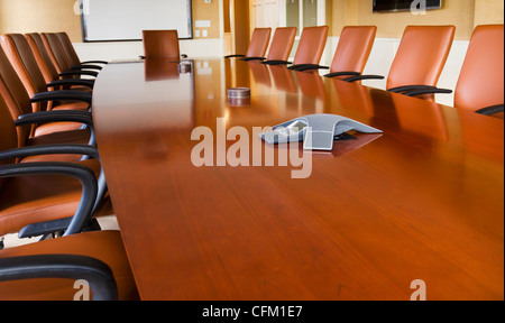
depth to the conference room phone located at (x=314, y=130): 2687 mm.
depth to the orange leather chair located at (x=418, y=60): 4676 mm.
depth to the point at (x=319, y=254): 2071 mm.
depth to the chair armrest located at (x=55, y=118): 3654 mm.
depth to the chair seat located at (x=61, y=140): 4084 mm.
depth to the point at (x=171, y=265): 2058 mm.
